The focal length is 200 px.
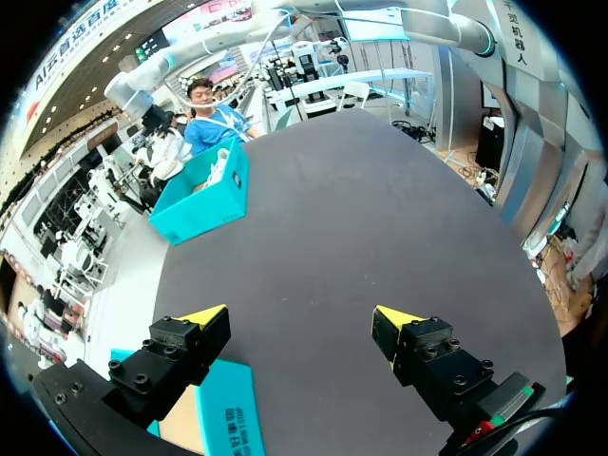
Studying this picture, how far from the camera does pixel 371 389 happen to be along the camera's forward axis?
22.7 cm

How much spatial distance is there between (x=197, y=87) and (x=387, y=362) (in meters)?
1.618

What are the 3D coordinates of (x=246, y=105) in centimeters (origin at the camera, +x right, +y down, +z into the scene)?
(-115.1, -264.2, 346.7)

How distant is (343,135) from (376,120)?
21.9cm

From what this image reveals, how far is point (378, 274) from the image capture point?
0.352m

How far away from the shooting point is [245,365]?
30.2cm

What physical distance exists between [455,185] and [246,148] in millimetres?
931

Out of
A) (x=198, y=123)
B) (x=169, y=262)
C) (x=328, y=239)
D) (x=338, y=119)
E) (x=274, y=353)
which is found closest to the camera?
(x=274, y=353)

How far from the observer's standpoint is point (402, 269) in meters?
0.342

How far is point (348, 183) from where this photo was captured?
0.538 meters

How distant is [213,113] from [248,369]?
1.589 m

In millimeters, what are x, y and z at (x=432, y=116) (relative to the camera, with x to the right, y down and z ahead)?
(1534, -1367, 1689)

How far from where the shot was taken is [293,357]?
0.975 feet

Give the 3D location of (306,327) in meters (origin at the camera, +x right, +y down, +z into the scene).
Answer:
(0.008, 0.167, 0.328)

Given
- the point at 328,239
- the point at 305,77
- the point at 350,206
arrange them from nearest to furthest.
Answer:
the point at 328,239
the point at 350,206
the point at 305,77

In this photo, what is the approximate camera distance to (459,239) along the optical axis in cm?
33.2

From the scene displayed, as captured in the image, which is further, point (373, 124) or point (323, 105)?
point (323, 105)

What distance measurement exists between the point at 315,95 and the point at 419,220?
127.41 inches

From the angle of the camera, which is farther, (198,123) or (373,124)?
(198,123)

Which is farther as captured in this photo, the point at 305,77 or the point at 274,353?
the point at 305,77

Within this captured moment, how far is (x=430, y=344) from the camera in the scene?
0.059 m

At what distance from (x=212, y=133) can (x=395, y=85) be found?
12.578ft

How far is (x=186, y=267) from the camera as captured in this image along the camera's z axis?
515 mm
